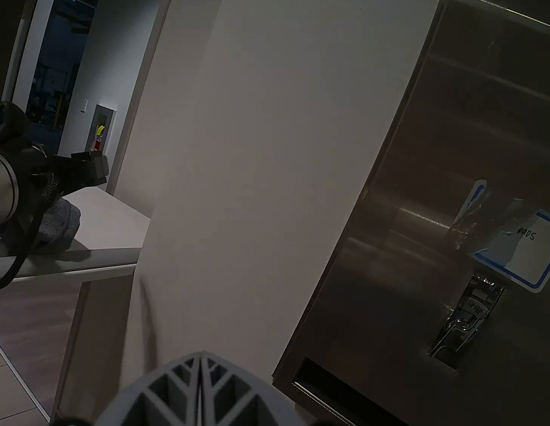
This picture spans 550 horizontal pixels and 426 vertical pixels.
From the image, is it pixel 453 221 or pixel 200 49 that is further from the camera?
pixel 200 49

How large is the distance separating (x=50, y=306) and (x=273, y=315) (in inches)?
82.95

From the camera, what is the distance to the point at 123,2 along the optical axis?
3.29 metres

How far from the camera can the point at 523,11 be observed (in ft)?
0.98

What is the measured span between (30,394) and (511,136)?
1.76 meters

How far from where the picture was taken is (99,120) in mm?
3340

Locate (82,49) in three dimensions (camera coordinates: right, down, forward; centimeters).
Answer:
(-201.4, -181.6, 369.3)

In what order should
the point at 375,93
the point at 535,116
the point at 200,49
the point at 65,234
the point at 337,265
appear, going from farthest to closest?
the point at 200,49, the point at 65,234, the point at 375,93, the point at 337,265, the point at 535,116

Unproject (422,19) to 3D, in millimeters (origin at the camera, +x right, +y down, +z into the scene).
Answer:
(154, -200, 391)

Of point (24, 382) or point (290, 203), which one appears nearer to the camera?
point (290, 203)

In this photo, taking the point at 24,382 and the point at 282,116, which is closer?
the point at 282,116

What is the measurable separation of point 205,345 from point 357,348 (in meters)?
0.23

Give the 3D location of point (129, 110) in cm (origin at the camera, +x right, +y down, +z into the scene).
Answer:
(-38.6, -28.7, 96.6)

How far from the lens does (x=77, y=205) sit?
0.72m

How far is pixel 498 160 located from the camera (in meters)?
0.31

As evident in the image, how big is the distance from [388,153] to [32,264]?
0.43 metres

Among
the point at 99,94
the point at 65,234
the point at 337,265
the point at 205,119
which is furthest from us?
the point at 99,94

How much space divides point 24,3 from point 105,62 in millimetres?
2204

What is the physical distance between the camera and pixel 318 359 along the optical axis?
364 millimetres

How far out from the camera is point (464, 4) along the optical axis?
32.2 cm

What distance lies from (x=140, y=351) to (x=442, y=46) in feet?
1.85

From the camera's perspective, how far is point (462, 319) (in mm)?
311

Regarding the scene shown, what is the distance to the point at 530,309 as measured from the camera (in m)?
0.29
